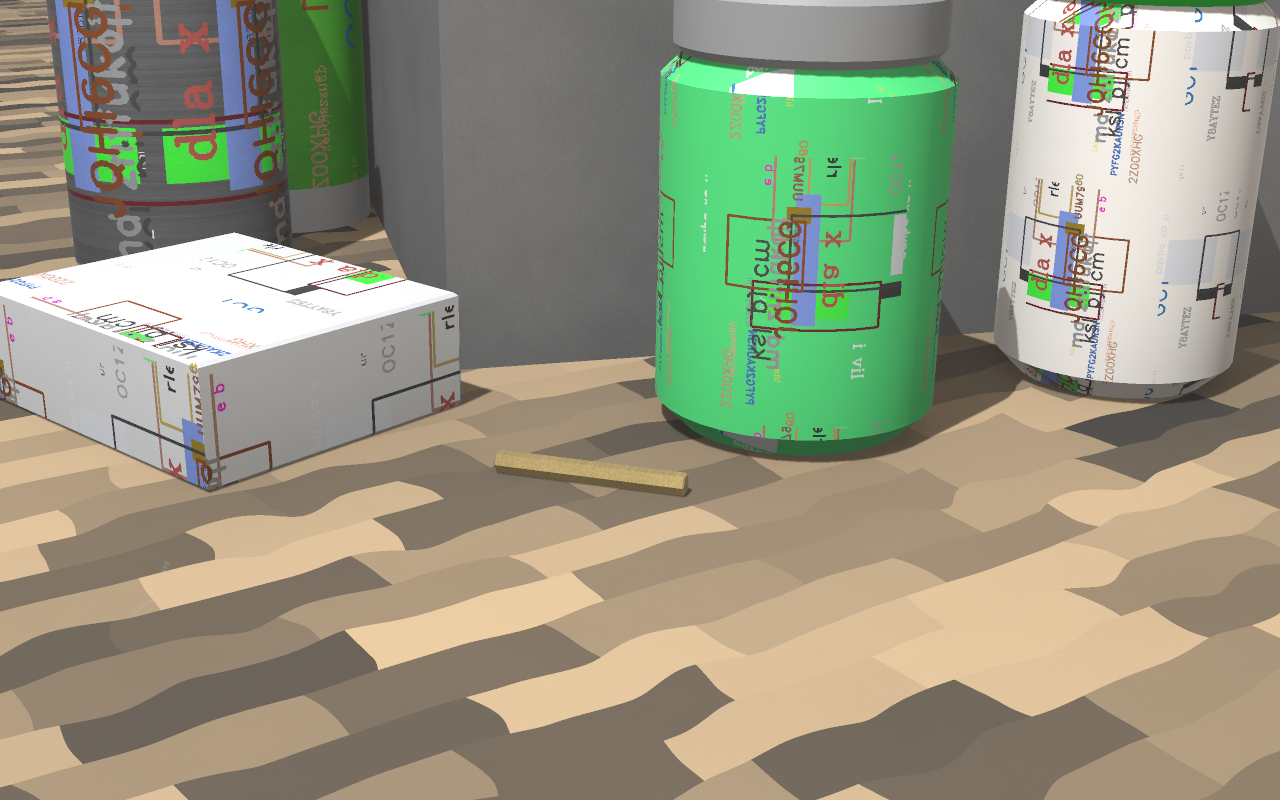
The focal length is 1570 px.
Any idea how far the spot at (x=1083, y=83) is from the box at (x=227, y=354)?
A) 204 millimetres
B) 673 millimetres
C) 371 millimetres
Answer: A
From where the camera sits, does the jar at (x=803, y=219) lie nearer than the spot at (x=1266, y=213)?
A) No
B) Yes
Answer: B
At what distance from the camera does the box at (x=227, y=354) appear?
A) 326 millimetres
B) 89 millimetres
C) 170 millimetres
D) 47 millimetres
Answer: A
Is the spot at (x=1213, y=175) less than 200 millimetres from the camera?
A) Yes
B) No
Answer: B
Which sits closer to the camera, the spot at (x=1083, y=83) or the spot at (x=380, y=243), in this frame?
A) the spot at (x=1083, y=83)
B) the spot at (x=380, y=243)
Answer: A
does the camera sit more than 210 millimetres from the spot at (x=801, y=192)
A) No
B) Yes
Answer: B
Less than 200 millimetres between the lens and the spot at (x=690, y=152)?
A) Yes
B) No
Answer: B
